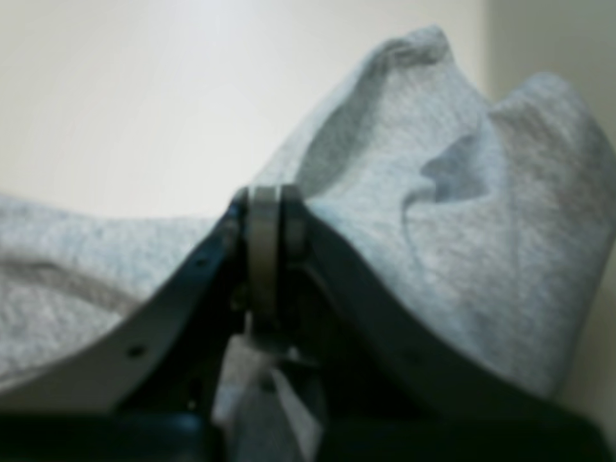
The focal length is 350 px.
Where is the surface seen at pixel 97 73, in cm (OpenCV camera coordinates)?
(-11.1, -8.3, 17.4)

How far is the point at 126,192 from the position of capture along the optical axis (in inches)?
6.07

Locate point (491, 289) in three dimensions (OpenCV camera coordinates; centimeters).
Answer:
(5.7, 1.9, 11.7)

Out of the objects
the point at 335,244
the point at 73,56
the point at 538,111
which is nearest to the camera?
the point at 335,244

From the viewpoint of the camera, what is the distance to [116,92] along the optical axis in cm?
17.2

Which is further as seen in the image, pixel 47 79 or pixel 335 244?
pixel 47 79

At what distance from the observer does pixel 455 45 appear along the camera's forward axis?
8.43 inches

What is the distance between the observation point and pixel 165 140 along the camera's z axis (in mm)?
167

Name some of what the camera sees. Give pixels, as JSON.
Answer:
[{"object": "t-shirt", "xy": [470, 257]}]

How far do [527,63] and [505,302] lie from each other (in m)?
0.168

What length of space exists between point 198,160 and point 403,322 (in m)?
0.131

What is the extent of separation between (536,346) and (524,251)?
0.099ft

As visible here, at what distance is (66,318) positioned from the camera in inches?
4.69

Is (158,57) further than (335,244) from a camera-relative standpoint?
Yes

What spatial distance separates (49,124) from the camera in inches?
6.30

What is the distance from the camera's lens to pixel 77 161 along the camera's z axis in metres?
0.156

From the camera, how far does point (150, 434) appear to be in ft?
0.123

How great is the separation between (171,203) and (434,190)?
0.365 feet
